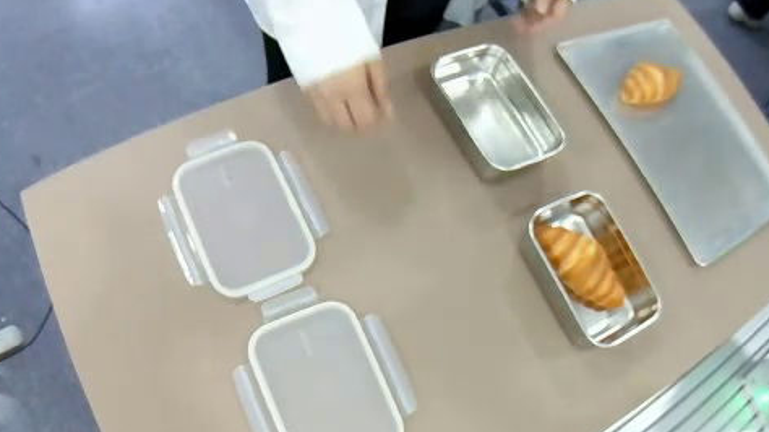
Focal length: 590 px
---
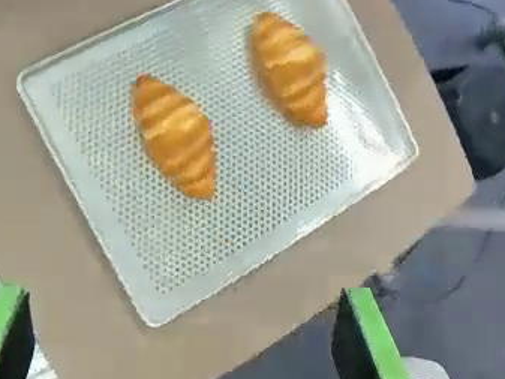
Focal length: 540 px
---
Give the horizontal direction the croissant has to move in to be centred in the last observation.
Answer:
right
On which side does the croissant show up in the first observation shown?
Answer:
right
